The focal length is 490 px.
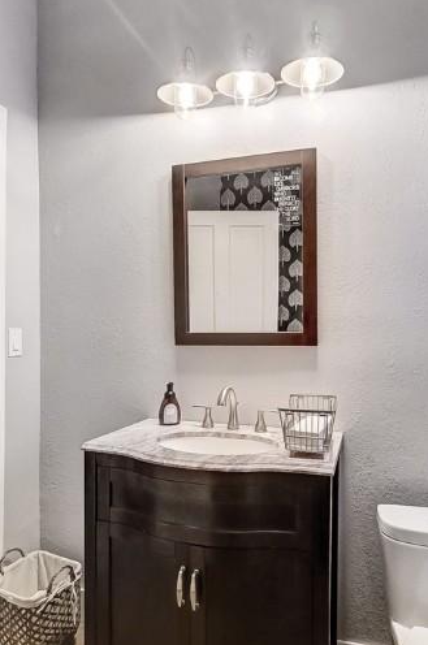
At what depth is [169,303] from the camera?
6.41ft

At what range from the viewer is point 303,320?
1728 mm

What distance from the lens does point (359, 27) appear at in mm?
1701

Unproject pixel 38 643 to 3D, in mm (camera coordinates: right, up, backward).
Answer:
(-601, -1105, -1725)

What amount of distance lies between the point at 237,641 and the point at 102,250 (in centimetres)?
148

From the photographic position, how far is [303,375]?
1752 mm

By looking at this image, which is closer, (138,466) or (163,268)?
(138,466)

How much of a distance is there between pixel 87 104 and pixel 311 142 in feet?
3.22

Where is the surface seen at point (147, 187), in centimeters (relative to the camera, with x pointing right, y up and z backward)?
(-26, 54, -199)

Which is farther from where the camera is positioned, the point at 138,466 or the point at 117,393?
the point at 117,393

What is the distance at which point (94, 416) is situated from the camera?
82.0 inches

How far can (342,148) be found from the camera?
1.71 m

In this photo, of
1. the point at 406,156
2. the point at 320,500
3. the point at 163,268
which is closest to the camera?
the point at 320,500

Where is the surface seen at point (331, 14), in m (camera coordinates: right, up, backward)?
(0.42, 1.09, -1.74)

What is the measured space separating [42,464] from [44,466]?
0.01m

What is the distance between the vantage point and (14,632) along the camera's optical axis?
173cm

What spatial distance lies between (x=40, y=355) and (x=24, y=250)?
451mm

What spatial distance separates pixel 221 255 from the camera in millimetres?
1849

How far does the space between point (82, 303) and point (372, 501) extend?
1.37 meters

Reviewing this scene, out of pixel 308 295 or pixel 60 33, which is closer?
pixel 308 295

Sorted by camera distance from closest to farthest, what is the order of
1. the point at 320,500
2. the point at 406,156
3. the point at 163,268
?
the point at 320,500 → the point at 406,156 → the point at 163,268

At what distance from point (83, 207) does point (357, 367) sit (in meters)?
1.29

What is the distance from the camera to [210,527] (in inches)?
52.9
